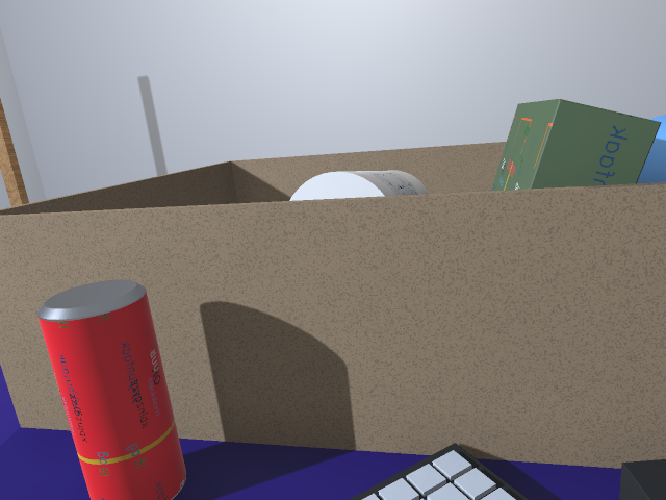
How much greater is the camera distance to the surface at 431,1 than to the can at 114,390?
A: 220 cm B: 1263 cm C: 705 cm D: 393 cm
-> A: 220 cm
Check whether the distance from the camera to the surface at 595,456 is below 10 cm.
A: Yes B: No
-> B: No
how far away is the surface at 237,276 from the camera in this shot
A: 31 cm B: 16 cm C: 11 cm D: 22 cm
-> A: 31 cm
Report the depth value at the surface at 498,335.
A: 58 cm B: 27 cm C: 123 cm D: 13 cm
-> B: 27 cm
So how far away from us is the surface at 46,359 in this picture?
A: 38 cm B: 23 cm C: 62 cm D: 14 cm
-> A: 38 cm
How far away does the surface at 626,344 sit from the point where this was shot?
A: 13 cm B: 25 cm
-> B: 25 cm
Where along the depth axis is the surface at 383,81, counting from the camera?
A: 264 cm B: 479 cm C: 146 cm
-> A: 264 cm
